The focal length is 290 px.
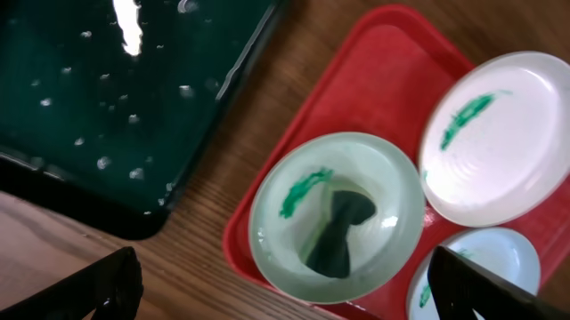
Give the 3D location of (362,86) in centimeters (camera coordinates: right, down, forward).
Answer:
(7.6, -7.3, 28.1)

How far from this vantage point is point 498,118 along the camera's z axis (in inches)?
12.14

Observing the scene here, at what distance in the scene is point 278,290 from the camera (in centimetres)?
29.3

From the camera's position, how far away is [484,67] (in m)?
0.262

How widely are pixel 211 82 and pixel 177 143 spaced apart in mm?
62

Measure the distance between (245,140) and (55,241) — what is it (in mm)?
193

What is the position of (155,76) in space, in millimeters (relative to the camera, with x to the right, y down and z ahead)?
(-109, -72, 242)

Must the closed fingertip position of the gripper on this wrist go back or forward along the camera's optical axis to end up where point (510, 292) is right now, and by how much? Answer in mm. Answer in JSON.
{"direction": "back", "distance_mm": 31}

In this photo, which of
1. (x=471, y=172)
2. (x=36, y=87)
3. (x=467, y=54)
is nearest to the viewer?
(x=36, y=87)

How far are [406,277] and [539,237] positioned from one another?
19.5 cm

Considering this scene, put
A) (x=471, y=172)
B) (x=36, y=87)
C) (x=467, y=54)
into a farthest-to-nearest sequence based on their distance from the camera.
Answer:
(x=471, y=172)
(x=467, y=54)
(x=36, y=87)

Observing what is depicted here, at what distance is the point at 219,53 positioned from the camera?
0.247m

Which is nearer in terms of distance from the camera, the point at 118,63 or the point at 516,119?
the point at 118,63

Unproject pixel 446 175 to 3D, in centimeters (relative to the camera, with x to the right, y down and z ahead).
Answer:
(17.8, 1.6, 31.6)

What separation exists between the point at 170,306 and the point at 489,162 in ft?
1.249

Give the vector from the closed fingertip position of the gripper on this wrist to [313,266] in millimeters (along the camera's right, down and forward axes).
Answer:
(29, 70, 189)

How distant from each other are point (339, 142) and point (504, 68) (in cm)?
17.1

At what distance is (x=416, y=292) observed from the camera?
0.352 meters

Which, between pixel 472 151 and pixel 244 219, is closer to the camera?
pixel 244 219

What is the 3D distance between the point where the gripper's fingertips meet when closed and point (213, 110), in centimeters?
19.0

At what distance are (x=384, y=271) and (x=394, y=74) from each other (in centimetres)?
21.4

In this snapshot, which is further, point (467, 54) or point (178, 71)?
point (467, 54)

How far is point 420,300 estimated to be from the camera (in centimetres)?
35.8

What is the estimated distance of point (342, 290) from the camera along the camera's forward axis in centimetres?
31.9

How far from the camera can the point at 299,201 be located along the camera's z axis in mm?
294

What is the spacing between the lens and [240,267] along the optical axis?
287 mm

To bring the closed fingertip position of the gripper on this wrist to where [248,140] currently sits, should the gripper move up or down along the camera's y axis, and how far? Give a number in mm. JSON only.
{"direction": "up", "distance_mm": 53}
